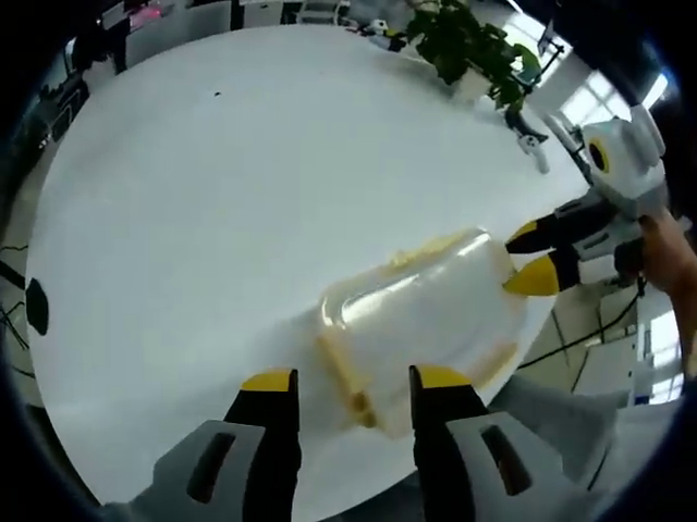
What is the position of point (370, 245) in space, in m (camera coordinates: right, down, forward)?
(0.017, -0.018, 0.235)

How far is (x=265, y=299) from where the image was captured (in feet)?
0.621

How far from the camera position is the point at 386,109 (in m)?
0.341

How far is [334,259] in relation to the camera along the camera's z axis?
0.219 metres

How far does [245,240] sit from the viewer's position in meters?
0.202

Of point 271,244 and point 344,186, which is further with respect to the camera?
point 344,186

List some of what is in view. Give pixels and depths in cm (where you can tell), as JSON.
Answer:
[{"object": "round white table", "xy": [218, 185], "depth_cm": 21.3}, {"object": "clear plastic food container", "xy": [419, 314]}, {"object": "yellow latch", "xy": [346, 377]}, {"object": "potted plant", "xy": [469, 46]}]

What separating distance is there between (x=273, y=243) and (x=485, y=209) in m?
0.304

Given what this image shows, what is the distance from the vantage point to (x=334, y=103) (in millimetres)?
312

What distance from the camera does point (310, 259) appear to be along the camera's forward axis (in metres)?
0.213

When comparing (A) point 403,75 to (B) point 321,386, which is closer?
(B) point 321,386

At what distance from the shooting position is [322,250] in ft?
0.719

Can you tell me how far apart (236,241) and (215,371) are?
121 mm

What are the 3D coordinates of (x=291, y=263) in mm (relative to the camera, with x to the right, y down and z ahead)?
(-58, 1, 207)

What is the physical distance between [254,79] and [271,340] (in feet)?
1.442

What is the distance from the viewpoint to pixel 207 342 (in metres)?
0.162

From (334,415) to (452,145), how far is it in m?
0.438

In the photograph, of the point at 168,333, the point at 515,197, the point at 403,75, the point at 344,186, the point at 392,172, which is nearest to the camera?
the point at 168,333
